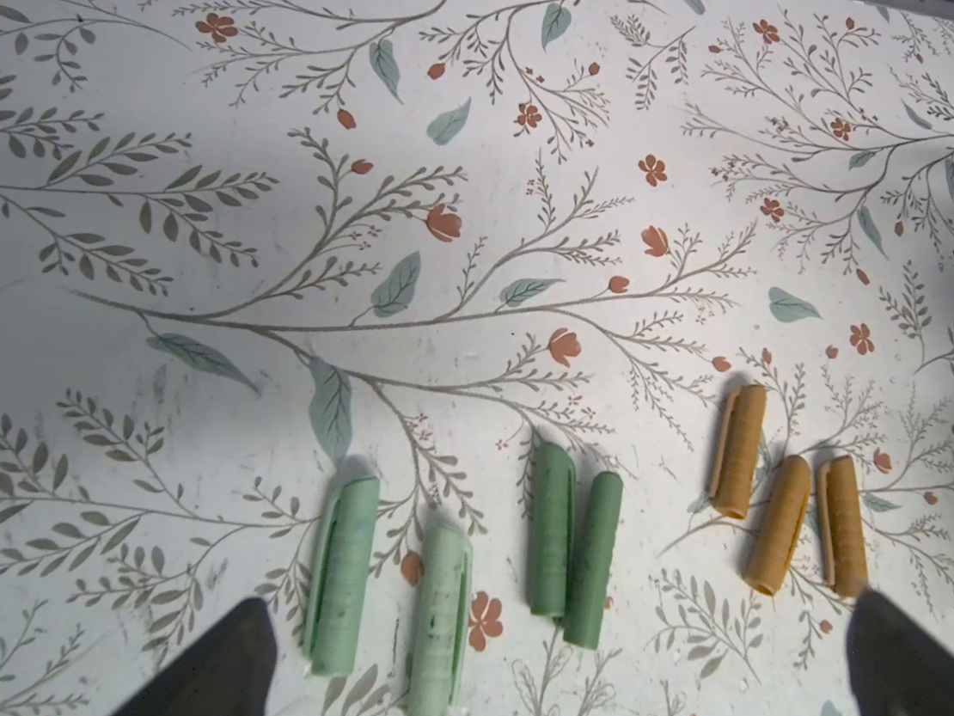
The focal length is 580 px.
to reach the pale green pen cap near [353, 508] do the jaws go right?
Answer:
No
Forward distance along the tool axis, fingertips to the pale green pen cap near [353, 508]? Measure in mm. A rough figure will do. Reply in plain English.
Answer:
It's 85 millimetres.
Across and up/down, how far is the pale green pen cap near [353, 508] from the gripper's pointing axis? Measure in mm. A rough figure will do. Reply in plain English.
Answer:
The gripper should go 70 millimetres to the left and 64 millimetres down.
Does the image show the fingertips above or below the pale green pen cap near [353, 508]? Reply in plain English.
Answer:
In the image, the fingertips are below the pale green pen cap near [353, 508].
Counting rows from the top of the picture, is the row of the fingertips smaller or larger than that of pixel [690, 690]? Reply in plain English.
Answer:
The row number is smaller for the fingertips.
